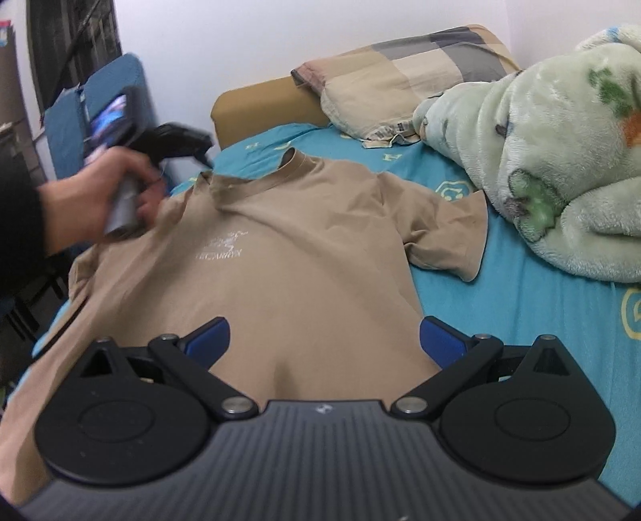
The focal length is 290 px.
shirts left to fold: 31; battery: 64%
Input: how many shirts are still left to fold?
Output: 31 shirts
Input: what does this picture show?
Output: a tan t-shirt laid out on a blue-sheeted bed, with a black gripper in front and someone's hand holding a device on the left.
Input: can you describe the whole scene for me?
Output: a tan short-sleeved shirt is spread out on a bed with a blue sheet, with a plaid pillow and a fluffy pale green blanket further back. a black gripper with blue pads is at the bottom of the view. on the left, a hand is holding a dark handheld device over the shirt.
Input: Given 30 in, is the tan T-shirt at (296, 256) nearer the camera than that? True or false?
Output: True.
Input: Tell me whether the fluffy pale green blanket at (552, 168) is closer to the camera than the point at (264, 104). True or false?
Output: True.
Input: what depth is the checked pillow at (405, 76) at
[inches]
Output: 26.2 in.
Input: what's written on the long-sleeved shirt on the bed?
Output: it's short-sleeved, with small white lettering i can't make out
